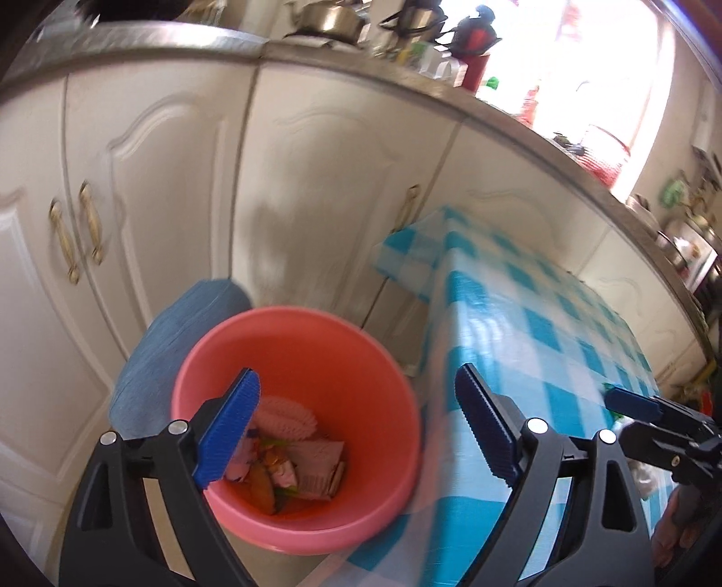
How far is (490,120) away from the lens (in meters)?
0.367

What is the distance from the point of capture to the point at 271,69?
406 millimetres

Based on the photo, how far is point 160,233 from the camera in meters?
0.413

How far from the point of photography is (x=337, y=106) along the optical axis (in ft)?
1.436

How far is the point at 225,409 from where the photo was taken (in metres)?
0.081

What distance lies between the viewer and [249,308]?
36.8cm

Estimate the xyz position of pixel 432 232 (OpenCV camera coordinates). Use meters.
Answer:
(0.144, -0.120, 0.507)

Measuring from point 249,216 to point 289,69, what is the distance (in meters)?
0.368

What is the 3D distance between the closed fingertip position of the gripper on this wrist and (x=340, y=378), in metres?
0.196

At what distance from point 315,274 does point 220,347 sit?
470 mm

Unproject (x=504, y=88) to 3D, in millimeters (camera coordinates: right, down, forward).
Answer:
(556, -781, 715)

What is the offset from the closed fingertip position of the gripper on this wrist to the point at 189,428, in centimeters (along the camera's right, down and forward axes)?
(-5.1, 0.6, -6.5)

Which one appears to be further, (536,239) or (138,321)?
(536,239)

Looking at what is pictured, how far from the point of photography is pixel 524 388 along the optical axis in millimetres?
184

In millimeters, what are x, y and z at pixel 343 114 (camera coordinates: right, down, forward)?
(-26, -343, 446)

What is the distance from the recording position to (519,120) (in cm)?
34.9

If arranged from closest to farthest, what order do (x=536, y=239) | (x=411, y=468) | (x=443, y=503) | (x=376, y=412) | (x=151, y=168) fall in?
(x=443, y=503)
(x=411, y=468)
(x=376, y=412)
(x=151, y=168)
(x=536, y=239)

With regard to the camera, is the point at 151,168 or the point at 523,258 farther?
the point at 523,258

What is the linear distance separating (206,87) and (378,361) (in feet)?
1.683

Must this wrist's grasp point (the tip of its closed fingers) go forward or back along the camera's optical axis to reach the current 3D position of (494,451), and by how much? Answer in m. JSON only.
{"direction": "back", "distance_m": 0.060}

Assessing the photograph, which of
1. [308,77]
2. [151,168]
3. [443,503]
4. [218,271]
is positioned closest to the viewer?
[443,503]

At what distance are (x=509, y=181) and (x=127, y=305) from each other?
756 mm

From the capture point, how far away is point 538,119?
74.3cm

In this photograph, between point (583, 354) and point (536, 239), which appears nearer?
point (583, 354)

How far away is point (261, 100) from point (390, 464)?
0.656m

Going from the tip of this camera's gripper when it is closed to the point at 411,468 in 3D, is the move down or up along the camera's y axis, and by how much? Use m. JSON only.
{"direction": "down", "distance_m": 0.101}

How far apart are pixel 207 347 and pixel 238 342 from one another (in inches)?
1.58
